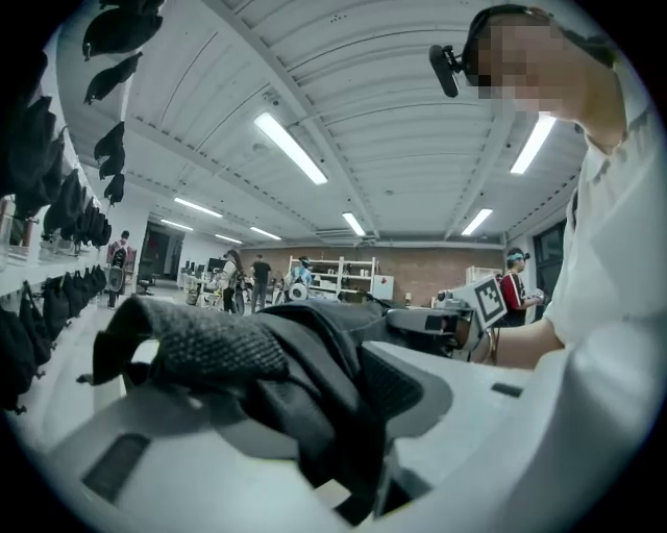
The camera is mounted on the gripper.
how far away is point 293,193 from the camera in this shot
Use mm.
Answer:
3026 millimetres
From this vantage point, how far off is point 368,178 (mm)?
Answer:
2349 millimetres
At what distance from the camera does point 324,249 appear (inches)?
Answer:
199.9 inches
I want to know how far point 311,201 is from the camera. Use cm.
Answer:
333.0 centimetres
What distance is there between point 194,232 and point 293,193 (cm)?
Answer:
420.2 centimetres
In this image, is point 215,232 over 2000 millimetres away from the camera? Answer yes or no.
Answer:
yes
